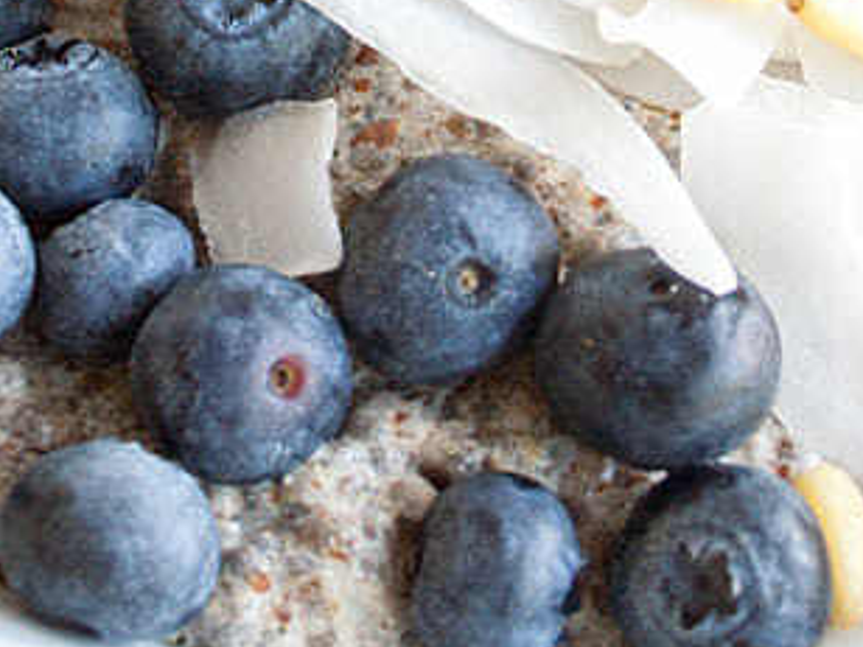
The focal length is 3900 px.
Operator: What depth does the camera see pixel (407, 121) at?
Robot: 9.8in
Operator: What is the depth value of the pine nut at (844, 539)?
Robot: 9.1in
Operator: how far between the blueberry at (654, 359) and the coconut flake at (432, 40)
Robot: 1.1in
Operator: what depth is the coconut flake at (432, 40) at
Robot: 9.6in
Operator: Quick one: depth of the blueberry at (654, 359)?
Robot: 9.0in
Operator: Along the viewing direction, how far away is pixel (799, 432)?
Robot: 9.4in
